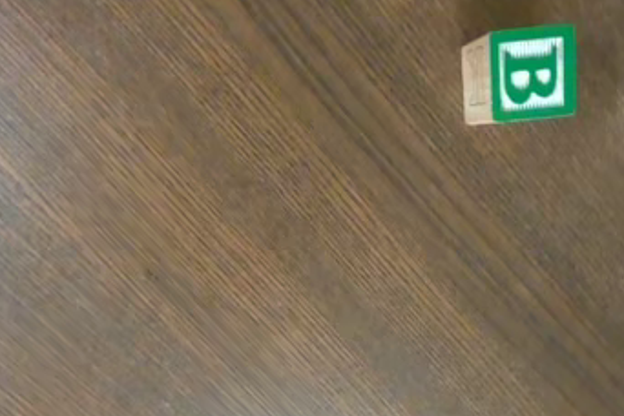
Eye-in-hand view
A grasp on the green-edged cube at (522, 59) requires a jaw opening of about 4 cm.
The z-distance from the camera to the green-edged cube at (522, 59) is 20 cm.
